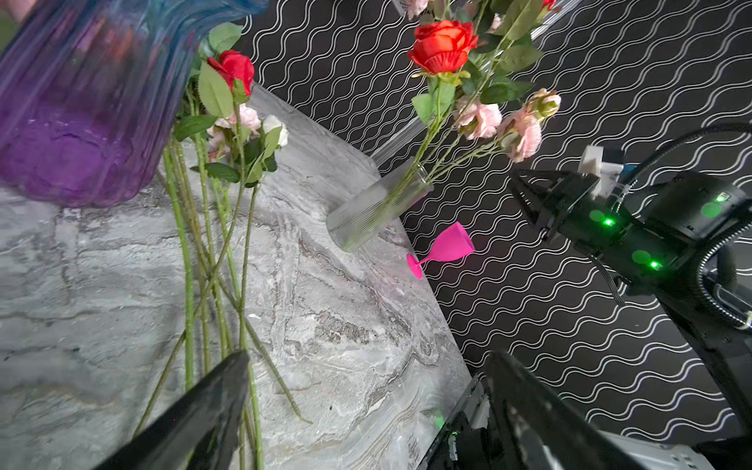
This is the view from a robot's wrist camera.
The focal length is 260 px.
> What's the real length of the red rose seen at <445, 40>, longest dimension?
Approximately 8.3 cm
